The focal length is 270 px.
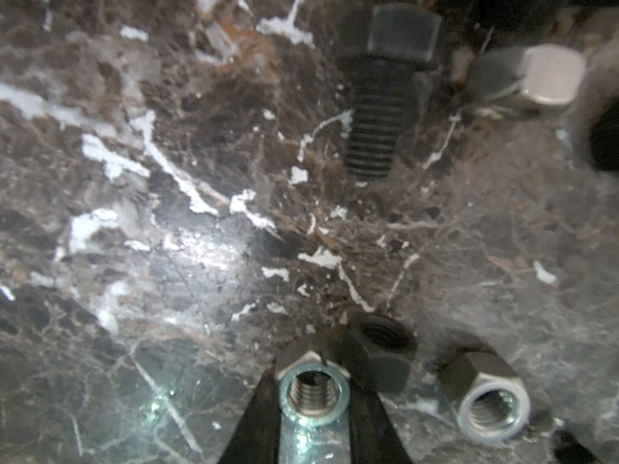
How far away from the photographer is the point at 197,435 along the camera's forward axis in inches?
4.13

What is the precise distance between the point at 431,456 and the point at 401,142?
0.371 feet

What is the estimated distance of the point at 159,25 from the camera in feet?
0.236

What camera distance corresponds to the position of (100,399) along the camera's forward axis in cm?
10.2

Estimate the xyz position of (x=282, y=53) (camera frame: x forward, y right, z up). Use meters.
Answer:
(0.073, -0.007, 0.045)

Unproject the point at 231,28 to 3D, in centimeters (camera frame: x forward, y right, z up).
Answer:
(7.2, -2.1, 5.1)

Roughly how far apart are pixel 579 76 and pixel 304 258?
0.252 ft

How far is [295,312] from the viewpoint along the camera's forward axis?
0.300ft

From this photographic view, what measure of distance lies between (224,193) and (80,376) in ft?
0.278

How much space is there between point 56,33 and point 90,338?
3.46 inches

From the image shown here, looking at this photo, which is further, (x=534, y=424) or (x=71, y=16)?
(x=534, y=424)

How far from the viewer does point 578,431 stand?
4.01 inches

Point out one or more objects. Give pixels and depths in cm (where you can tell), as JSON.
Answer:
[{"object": "silver nut", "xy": [313, 396], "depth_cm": 8.9}, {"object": "black screw", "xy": [381, 97]}]

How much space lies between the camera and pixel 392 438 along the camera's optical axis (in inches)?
2.50

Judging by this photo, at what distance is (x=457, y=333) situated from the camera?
9.3cm

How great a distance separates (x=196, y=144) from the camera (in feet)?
0.260

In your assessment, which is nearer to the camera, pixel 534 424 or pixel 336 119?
pixel 336 119
